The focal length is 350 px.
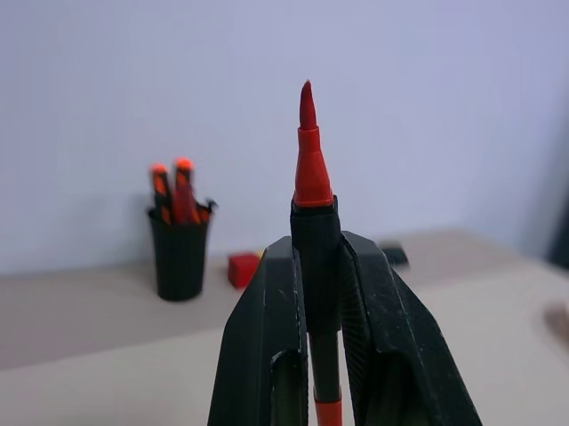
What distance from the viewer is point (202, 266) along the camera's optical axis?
1.595ft

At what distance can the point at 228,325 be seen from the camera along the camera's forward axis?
66 mm

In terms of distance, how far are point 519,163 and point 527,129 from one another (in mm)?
88

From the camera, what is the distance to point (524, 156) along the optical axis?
88.1 centimetres

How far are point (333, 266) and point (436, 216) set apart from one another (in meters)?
0.808

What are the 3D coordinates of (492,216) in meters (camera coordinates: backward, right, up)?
(-0.912, 0.542, -0.004)

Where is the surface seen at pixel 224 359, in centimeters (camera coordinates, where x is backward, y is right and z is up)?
(-6.1, -1.0, -2.5)

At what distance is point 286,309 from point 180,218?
390 millimetres

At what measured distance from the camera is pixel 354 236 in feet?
0.305

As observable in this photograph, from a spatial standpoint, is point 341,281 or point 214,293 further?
point 214,293

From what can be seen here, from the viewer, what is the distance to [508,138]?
2.726 feet

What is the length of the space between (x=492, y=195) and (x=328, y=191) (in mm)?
946

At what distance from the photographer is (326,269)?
0.304 feet

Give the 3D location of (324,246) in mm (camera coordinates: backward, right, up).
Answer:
(-91, 10, -8)

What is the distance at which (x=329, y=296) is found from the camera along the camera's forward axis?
96 millimetres

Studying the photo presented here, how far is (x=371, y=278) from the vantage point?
7.2 cm

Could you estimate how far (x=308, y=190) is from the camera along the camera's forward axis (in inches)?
3.54

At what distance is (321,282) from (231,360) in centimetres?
3.9

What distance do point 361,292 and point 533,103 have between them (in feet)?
3.233
